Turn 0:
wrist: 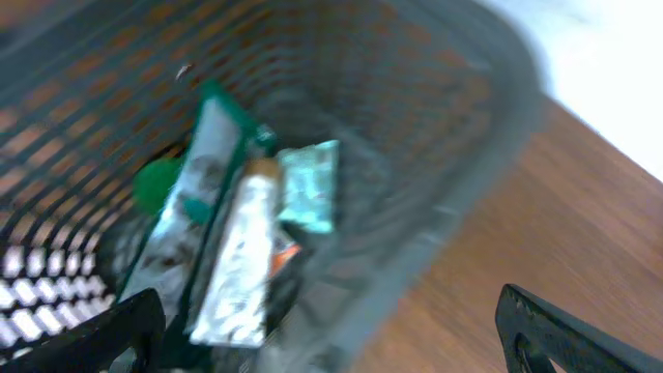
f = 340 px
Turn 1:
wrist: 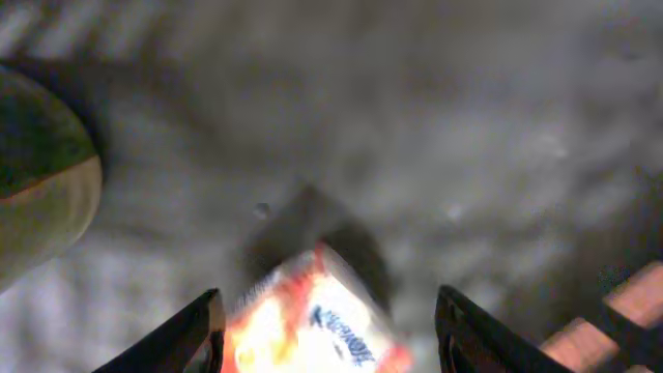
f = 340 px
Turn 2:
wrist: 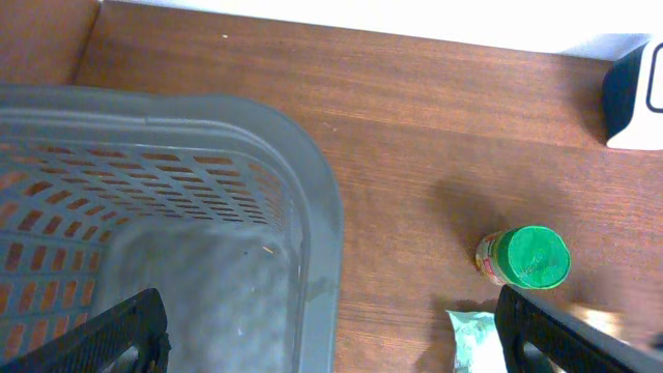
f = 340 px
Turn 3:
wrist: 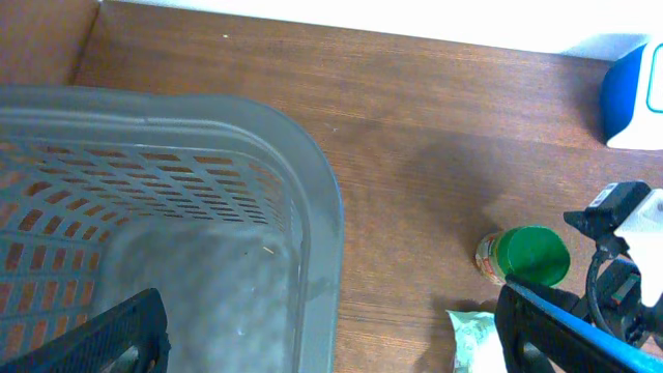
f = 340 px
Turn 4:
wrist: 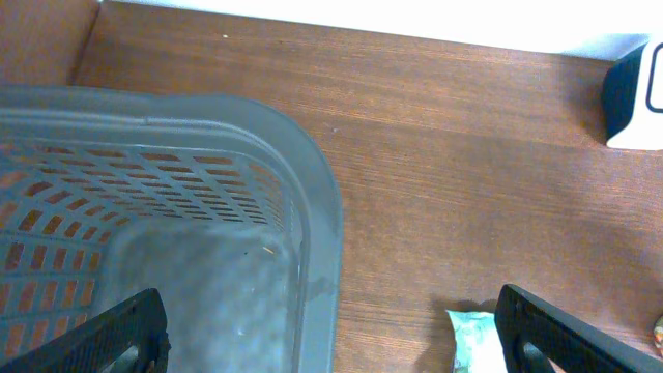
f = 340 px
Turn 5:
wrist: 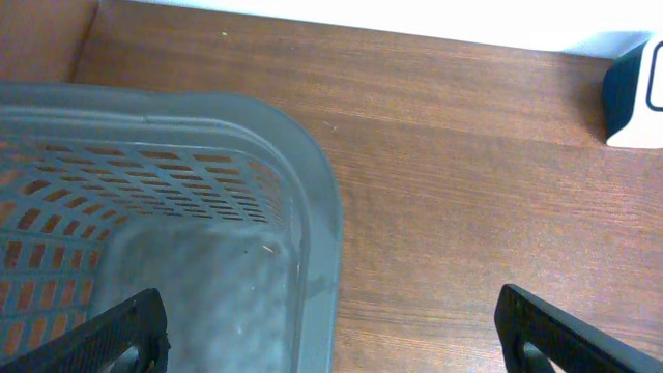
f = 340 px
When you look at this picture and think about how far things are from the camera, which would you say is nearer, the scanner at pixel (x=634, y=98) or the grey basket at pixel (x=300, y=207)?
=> the grey basket
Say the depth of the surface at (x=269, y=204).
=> 31.9 cm
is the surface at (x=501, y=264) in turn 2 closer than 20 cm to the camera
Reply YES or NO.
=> NO
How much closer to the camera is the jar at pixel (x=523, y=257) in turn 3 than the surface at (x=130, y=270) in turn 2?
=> 6.0 cm
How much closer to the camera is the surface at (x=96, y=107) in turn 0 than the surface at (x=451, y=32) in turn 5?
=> 22.4 cm
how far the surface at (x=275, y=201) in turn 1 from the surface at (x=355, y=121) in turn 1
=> 4.3 cm
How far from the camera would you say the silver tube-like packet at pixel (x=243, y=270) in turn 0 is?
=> 37.0 cm
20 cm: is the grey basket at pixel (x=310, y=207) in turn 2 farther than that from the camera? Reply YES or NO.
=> NO
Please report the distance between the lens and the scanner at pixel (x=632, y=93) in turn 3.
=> 42.4 cm
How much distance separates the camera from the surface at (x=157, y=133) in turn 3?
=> 19.0 cm
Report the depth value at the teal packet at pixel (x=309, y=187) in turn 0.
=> 42.1 cm
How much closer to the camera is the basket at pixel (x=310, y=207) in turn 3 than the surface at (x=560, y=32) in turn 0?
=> 33.6 cm
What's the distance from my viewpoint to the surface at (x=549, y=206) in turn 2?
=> 45.3 cm
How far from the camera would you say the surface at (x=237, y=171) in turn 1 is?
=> 12.4 cm
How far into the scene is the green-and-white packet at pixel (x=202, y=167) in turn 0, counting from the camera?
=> 35.2 cm
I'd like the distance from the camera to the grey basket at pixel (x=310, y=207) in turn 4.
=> 16.7 cm
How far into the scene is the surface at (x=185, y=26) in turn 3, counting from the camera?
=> 52.1 cm
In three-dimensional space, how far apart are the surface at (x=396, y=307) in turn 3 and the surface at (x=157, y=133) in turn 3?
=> 34.3 cm
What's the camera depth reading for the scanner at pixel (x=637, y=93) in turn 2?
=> 41.6 cm
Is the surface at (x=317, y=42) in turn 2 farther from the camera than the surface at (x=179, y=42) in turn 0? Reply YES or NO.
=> YES
